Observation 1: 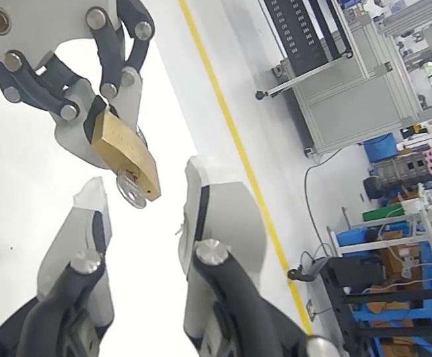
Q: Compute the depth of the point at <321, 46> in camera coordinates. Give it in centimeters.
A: ~264 cm
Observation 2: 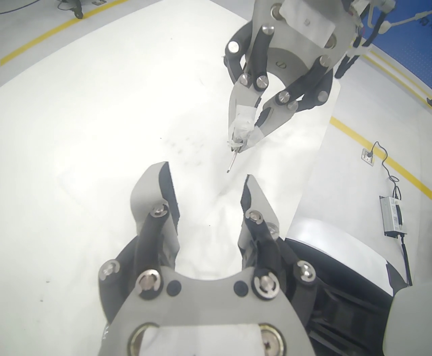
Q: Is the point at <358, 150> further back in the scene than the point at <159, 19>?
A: yes
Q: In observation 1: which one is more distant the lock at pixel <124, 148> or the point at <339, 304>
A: the point at <339, 304>
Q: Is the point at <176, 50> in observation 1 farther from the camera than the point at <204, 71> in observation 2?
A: yes
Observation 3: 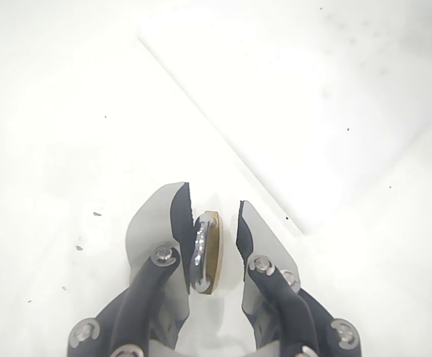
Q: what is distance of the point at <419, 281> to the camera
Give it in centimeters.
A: ~18 cm
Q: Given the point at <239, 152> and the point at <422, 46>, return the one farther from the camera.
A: the point at <422, 46>
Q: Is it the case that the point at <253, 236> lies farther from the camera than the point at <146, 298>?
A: yes
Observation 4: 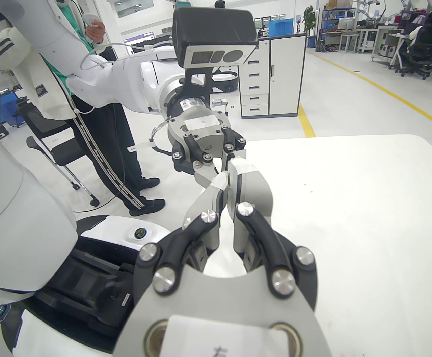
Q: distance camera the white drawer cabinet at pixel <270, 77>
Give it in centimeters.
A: ~199 cm
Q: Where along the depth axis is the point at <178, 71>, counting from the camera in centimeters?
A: ~25 cm
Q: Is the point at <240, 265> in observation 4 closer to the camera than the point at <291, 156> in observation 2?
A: yes
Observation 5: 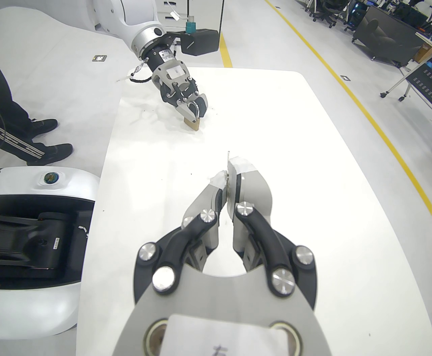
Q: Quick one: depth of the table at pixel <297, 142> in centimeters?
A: ~41 cm
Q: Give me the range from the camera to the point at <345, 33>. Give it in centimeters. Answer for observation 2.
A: ~10 cm
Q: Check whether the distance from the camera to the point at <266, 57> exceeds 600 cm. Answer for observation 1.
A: no
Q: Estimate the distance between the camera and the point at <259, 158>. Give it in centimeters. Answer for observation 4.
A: ~47 cm
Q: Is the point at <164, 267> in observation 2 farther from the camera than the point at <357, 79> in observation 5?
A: no
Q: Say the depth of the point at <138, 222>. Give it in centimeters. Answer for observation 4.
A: ~72 cm
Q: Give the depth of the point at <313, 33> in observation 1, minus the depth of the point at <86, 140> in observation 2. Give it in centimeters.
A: 238 cm
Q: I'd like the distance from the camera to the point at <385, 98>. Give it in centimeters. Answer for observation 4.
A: ~242 cm
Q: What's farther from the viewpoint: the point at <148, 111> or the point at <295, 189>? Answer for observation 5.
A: the point at <148, 111>
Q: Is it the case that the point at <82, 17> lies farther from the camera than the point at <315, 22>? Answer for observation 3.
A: no
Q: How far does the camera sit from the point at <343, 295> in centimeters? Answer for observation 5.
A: ~25 cm
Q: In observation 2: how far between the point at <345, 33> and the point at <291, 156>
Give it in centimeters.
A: ~25 cm
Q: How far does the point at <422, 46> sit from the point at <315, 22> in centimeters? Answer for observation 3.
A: ~12 cm
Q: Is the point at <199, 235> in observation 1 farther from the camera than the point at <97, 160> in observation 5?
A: no
